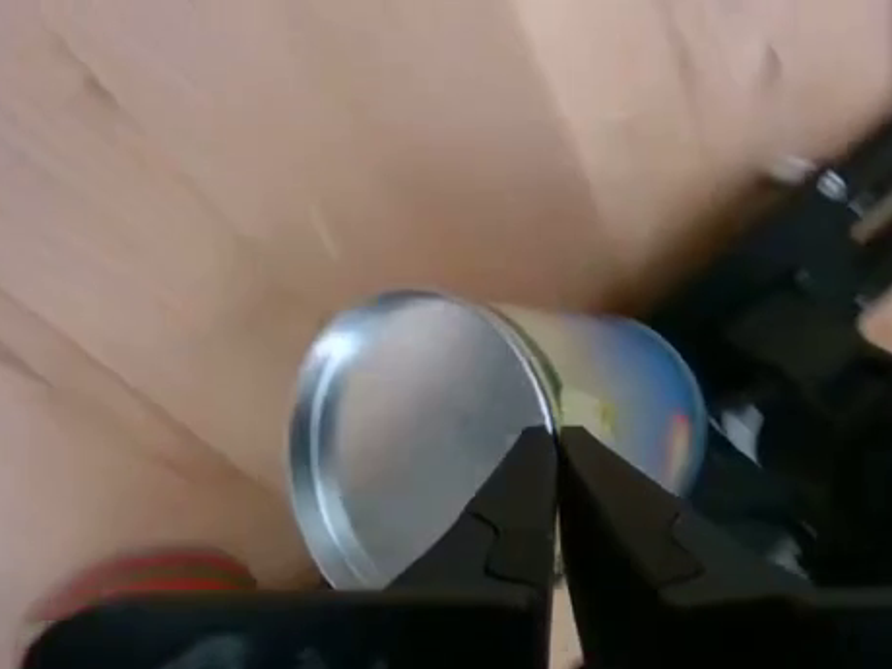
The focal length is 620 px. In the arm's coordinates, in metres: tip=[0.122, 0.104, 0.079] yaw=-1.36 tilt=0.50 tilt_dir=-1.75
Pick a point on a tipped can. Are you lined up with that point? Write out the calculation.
Tipped can: at (450, 456)
Where the gripper would land: (509, 392)
Offset right in the image ≈ -0.012 m
Offset up in the image ≈ -0.015 m
Image right, in the arm's axes = (cos(yaw), sin(yaw)) = (cos(-1.36), sin(-1.36)) = (0.209, -0.978)
Image up, in the arm's axes = (-sin(yaw), cos(yaw)) = (0.978, 0.209)
Move = offset right · image right + offset up · image up = -0.012 · (0.209, -0.978) + (-0.015) · (0.978, 0.209) = (-0.017, 0.009) m
New position = tip + move = (0.122, 0.104) + (-0.017, 0.009) = (0.105, 0.113) m
Distance to move = √((-0.017)² + 0.009²) = 0.019 m
Lined up (within 0.02 m)? 0.019 < 0.02, so yes
